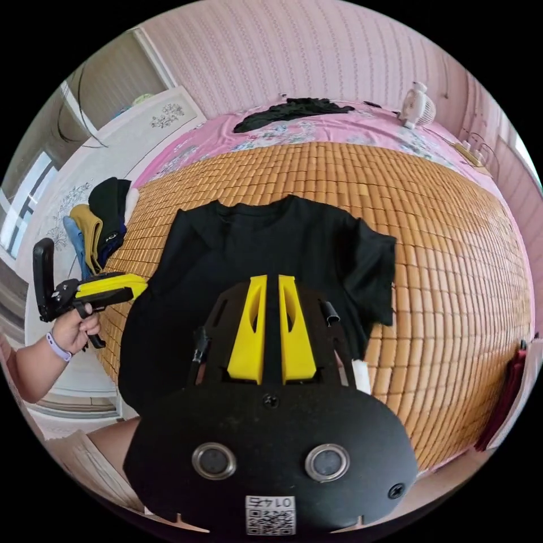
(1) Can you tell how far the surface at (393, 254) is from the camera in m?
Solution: about 0.213 meters
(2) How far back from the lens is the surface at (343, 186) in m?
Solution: about 0.292 meters
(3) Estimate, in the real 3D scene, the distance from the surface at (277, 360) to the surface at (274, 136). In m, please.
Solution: about 0.717 meters
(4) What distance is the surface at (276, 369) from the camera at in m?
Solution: about 0.194 meters
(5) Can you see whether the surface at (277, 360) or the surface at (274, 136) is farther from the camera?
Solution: the surface at (274, 136)
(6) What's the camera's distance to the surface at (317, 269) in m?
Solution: about 0.237 meters
